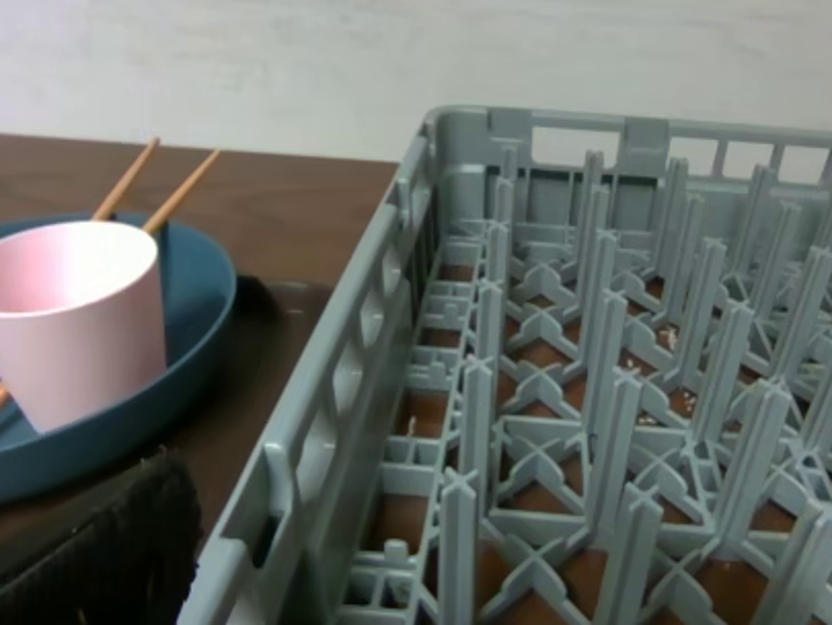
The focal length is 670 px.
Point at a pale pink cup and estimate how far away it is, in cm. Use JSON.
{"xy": [52, 290], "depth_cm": 30.2}
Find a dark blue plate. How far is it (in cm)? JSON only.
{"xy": [15, 463], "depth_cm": 24.9}
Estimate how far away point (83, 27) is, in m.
0.57
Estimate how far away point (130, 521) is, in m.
0.08
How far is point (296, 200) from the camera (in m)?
0.54
